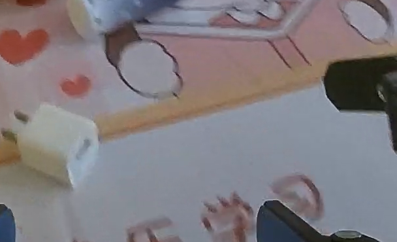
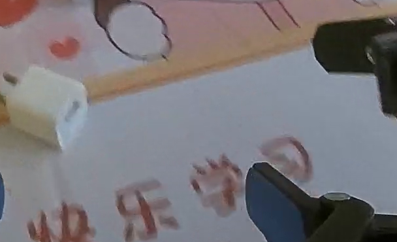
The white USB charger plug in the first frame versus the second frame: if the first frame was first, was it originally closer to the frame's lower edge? Yes.
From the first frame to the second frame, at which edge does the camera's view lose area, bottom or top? Top.
